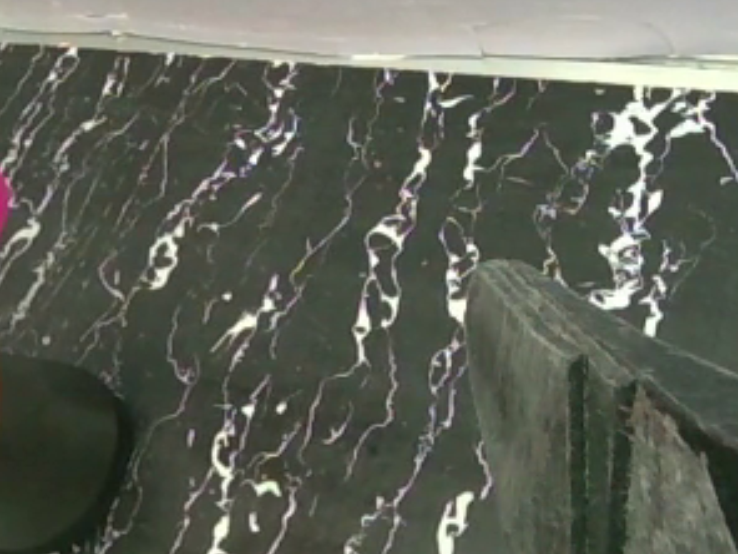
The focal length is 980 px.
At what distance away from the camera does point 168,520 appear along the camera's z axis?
0.58 meters

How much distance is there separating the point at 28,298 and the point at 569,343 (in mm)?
640

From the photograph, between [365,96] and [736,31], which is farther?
[365,96]

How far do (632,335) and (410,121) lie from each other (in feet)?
1.86

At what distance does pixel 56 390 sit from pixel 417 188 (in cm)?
26.8

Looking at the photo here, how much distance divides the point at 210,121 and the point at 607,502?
25.69 inches

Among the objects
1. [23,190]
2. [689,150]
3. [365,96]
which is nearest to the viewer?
[689,150]

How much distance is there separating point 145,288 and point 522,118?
0.28 m

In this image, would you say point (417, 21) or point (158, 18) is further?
point (158, 18)

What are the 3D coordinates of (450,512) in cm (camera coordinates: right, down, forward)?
(4.1, 12.2, 53.6)

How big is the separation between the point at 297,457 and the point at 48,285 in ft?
0.79

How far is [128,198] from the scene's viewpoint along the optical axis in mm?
711

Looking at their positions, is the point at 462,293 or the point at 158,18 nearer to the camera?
the point at 462,293

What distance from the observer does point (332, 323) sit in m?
0.61

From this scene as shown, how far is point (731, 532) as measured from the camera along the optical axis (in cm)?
7.8

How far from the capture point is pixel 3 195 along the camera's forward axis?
50.3 cm

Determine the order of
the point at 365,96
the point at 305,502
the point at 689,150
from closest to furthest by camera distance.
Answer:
the point at 305,502, the point at 689,150, the point at 365,96

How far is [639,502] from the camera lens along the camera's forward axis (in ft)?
0.31

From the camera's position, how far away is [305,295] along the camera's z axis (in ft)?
2.05

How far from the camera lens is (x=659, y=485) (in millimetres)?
90

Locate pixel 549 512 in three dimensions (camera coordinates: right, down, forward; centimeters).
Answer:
(2.0, 2.7, 12.0)

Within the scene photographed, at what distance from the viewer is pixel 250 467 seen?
580mm

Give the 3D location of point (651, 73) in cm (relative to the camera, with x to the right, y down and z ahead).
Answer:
(17.7, -12.9, 63.1)
